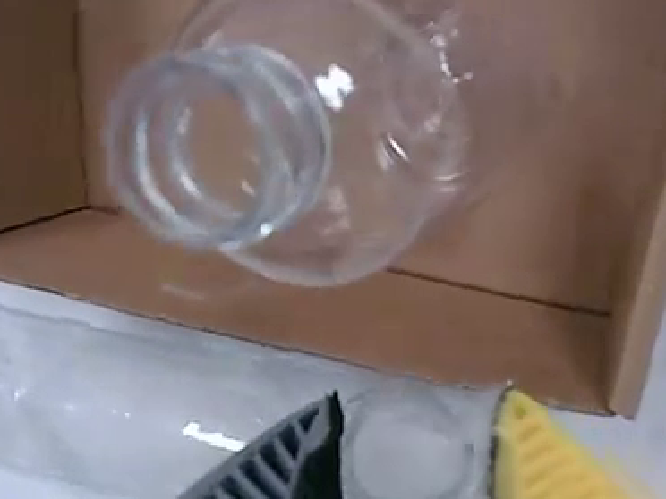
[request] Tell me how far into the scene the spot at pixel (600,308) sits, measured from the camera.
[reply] 7.3 in
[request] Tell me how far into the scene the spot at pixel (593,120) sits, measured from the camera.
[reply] 7.1 in
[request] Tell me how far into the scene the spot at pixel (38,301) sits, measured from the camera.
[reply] 9.8 in
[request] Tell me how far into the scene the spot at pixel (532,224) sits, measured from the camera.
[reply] 7.4 in
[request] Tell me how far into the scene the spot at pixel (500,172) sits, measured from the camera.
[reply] 7.5 in
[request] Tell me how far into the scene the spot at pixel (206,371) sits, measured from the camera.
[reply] 9.1 in
